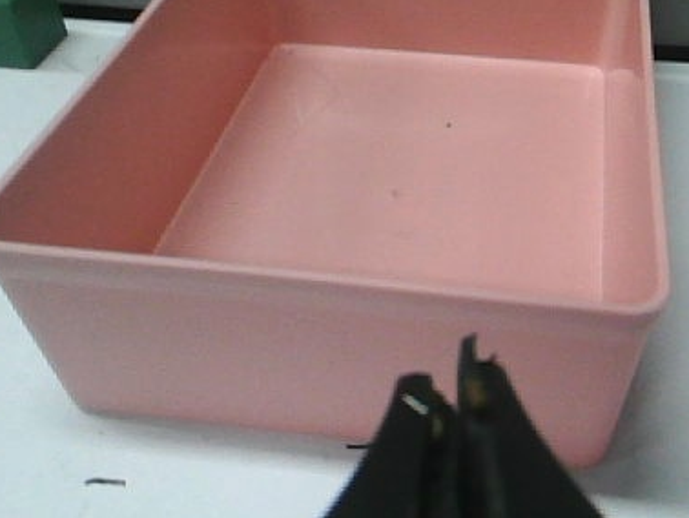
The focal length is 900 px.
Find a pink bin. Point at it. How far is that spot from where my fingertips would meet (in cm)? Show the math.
Where the fingertips would meet: pixel (460, 440), depth: about 11.7 cm
Pink bin: pixel (363, 146), depth: about 50.8 cm
Forward = object depth - fingertip depth = 50.8 - 11.7 = 39.1 cm
Right of the fingertips: about -4.5 cm
Down from the fingertips: about -5.9 cm
Straight-line distance = sqrt(forward^2 + right^2 + down^2) = sqrt(39.1^2 + (-4.5)^2 + (-5.9)^2) = 39.8 cm
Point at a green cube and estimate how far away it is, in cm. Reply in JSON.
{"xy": [2, 15], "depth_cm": 55.1}
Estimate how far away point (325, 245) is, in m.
0.446
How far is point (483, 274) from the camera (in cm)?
43.1
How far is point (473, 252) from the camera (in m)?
0.442
